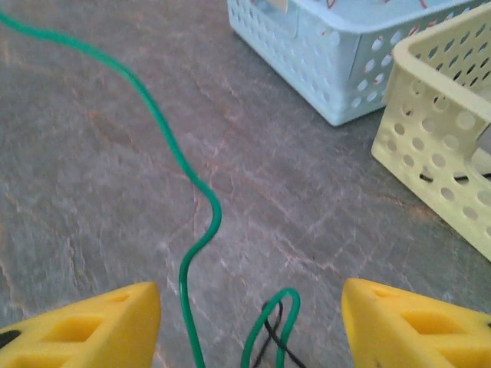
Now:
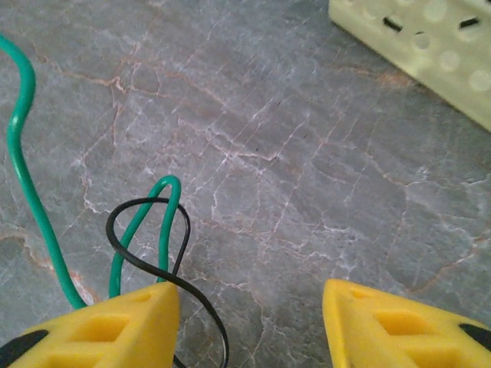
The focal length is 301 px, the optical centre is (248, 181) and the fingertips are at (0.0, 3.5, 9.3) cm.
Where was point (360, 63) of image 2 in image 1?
[396, 195]
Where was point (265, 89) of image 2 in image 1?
[320, 205]
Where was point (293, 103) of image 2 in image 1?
[342, 222]
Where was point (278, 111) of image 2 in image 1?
[331, 227]
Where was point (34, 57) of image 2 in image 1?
[129, 146]
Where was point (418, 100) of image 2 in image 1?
[442, 234]
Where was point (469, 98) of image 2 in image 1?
[483, 242]
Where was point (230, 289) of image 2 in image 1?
out of view
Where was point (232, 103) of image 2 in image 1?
[292, 213]
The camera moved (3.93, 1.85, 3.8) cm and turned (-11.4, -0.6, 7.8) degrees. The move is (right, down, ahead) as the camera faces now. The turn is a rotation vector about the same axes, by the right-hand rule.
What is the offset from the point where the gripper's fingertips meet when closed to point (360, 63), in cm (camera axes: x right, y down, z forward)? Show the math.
In image 1: (396, 195)
Lens distortion: small
Corrected for the turn = (396, 195) rotated by (11.4, 0.6, -7.8) degrees = (399, 114)
Shift in y = 114 − 63 = 51 px
Pixels from centre = 114 − 181 = -67 px
Depth = (focal length × move down − pixels from centre × move ahead) / shift = (301 × 1.85 − (-67) × 3.8) / 51 = (556.85 − (-254.6)) / 51 = 811.45 / 51 = 15.9 cm
Right of the camera = (x − centre x) × depth / focal length = (360 − 248) × 15.9 / 301 = 5.9 cm
Down from the camera = (y − centre y) × depth / focal length = (63 − 181) × 15.9 / 301 = -6.2 cm
Offset = (right, down, depth) − fingertips = (5.9, -6.2, 15.9) − (0.0, 3.5, 9.3) = (5.9, -9.7, 6.6) cm
Between the fingers? no
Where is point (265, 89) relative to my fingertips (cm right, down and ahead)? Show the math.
In image 1: (320, 205)
Lens distortion: small
Corrected for the turn = (320, 205) rotated by (11.4, 0.6, -7.8) degrees = (322, 135)
Shift in x = 322 − 265 = 57 px
Pixels from centre = 322 − 248 = 74 px
Depth = (focal length × move right − pixels from centre × move ahead) / shift = (301 × 3.93 − 74 × 3.8) / 57 = (1182.93 − 281.2) / 57 = 901.73 / 57 = 15.8 cm
Right of the camera = (x − centre x) × depth / focal length = (265 − 248) × 15.8 / 301 = 0.9 cm
Down from the camera = (y − centre y) × depth / focal length = (89 − 181) × 15.8 / 301 = -4.8 cm
Offset = (right, down, depth) − fingertips = (0.9, -4.8, 15.8) − (0.0, 3.5, 9.3) = (0.9, -8.3, 6.5) cm
Between the fingers? no
